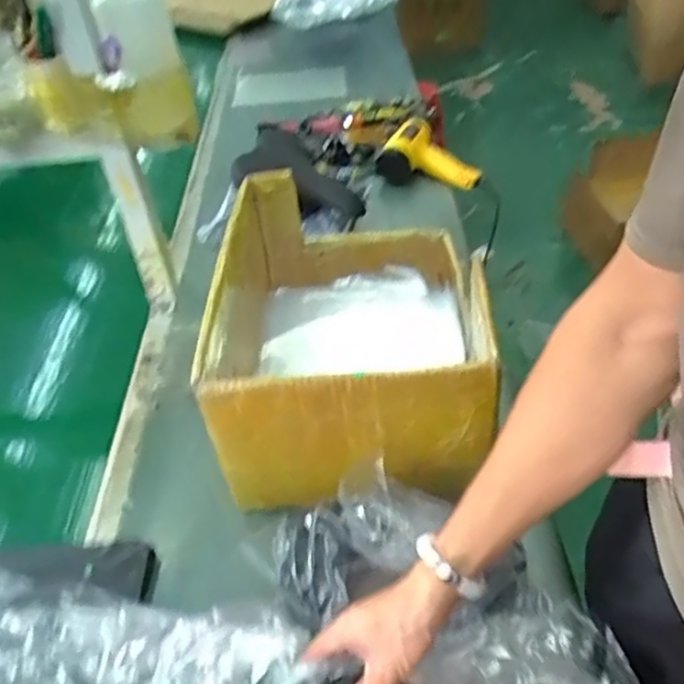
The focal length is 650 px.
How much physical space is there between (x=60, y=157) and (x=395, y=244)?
0.479 meters

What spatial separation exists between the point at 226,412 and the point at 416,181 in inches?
33.38

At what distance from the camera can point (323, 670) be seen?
508 mm

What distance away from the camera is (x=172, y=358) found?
0.954 m

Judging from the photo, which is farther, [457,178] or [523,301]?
[523,301]

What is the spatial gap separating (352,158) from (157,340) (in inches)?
23.87

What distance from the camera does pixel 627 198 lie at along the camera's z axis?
2240 millimetres

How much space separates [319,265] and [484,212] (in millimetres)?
1707

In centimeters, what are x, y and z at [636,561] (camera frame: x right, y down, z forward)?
(26.3, 19.6, 58.2)

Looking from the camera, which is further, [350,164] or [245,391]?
[350,164]

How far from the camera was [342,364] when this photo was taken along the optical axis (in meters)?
0.961

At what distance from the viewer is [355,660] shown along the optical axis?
0.516 metres

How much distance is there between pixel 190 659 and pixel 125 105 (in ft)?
2.193

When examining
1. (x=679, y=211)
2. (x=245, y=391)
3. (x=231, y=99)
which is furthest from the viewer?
(x=231, y=99)

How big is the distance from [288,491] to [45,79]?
0.573m

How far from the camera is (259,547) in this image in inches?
24.93

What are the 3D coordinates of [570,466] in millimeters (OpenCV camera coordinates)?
(161, 87, 459)

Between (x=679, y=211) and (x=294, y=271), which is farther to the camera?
(x=294, y=271)

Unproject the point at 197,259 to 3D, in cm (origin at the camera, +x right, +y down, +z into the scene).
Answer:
(-25.9, -14.7, 116.8)

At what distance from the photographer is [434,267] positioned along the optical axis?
1005 mm

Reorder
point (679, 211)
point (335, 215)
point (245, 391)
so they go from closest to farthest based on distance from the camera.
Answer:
point (679, 211) → point (245, 391) → point (335, 215)

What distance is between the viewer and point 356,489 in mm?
656

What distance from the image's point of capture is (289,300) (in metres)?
1.005
